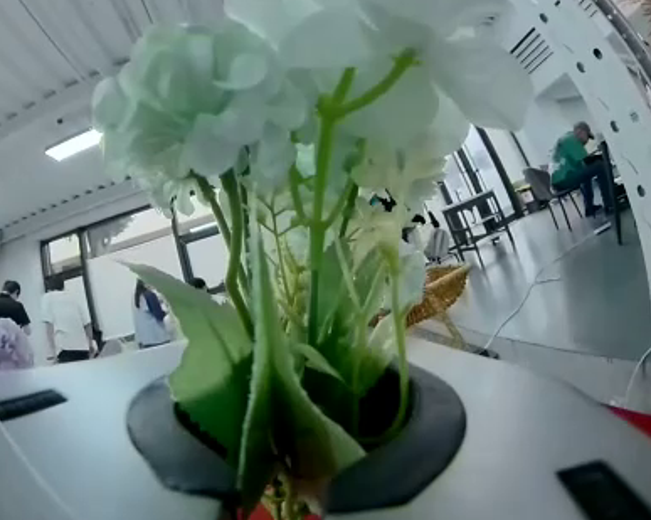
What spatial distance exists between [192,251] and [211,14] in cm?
293.3

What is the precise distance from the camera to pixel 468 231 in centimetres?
317.6

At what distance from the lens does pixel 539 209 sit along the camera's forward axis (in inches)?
143.98

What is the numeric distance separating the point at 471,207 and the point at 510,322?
2098 mm

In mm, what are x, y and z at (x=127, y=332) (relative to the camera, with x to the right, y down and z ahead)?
(-2643, 1114, 2951)

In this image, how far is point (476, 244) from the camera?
3.126 metres

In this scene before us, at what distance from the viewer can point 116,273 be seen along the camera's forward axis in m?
2.984

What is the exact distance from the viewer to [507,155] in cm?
381.9

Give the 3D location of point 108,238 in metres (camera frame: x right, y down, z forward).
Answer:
(-3.171, -0.169, 3.024)

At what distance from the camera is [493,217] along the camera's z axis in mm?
3188

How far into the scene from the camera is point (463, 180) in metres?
3.602

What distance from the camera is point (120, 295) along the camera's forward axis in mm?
2967

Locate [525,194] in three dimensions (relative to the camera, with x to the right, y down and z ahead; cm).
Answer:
(360.1, -99.0, 384.5)

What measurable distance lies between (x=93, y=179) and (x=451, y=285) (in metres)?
4.032

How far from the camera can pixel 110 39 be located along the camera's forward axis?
0.980 metres
